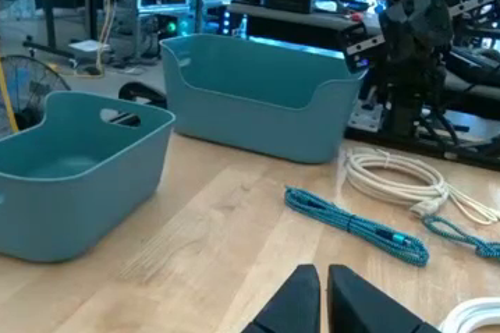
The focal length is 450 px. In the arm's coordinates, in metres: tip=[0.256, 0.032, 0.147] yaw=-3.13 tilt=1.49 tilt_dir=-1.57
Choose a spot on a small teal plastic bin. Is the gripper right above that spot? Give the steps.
Small teal plastic bin: pixel (34, 195)
Where the gripper would land: below the image
Offset right in the image ≈ -0.168 m
Offset up in the image ≈ 0.189 m
Image right, in the arm's axes = (cos(yaw), sin(yaw)) = (cos(-3.13), sin(-3.13)) = (-1.000, -0.012)
Image up, in the arm's axes = (-sin(yaw), cos(yaw)) = (0.012, -1.000)
Move = offset right × image right + offset up × image up = -0.168 × (-1.000, -0.012) + 0.189 × (0.012, -1.000) = (0.170, -0.187) m
New position = tip + move = (0.256, 0.032) + (0.170, -0.187) = (0.426, -0.155) m
Length of the move = √(0.170² + (-0.187)²) = 0.253 m
Lined up (within 0.02 m)? 0.253 ≥ 0.02, so no
